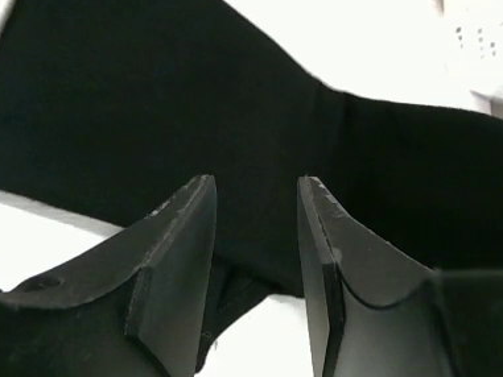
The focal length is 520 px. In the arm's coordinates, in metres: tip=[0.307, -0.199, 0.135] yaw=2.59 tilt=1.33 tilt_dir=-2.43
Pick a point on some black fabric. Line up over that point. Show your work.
Black fabric: pixel (128, 85)
Spot straight below the gripper: (43, 221)
Error right in the image ≈ 0.032 m
Error up in the image ≈ 0.072 m
Image right, in the arm's axes = (cos(yaw), sin(yaw)) = (cos(2.59), sin(2.59)) = (-0.852, 0.524)
Image up, in the arm's axes = (-sin(yaw), cos(yaw)) = (-0.524, -0.852)
Move = error right × image right + error up × image up = 0.032 × (-0.852, 0.524) + 0.072 × (-0.524, -0.852) = (-0.065, -0.045) m
Goal = tip + move = (0.307, -0.199) + (-0.065, -0.045) = (0.242, -0.244) m
Distance to move = √((-0.065)² + (-0.045)²) = 0.079 m
Lined up before moving (within 0.02 m)? 0.079 ≥ 0.02, so no
